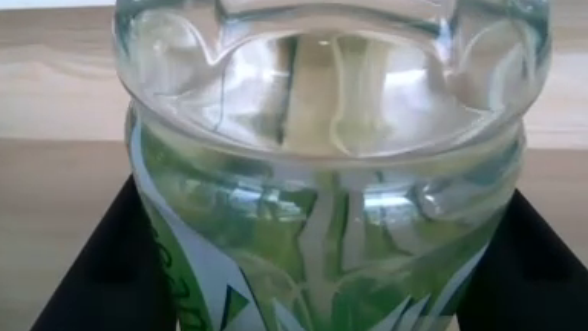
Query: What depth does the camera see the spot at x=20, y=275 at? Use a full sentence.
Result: In this image, the depth of the spot at x=20, y=275 is roughly 337mm.
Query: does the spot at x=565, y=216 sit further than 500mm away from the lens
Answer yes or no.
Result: No.
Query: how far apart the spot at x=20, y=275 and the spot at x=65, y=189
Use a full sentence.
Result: In the real scene, the spot at x=20, y=275 and the spot at x=65, y=189 are separated by 111mm, point to point.
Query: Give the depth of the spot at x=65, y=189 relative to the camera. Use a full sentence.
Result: Seen from the camera, the spot at x=65, y=189 lies at a depth of 433mm.
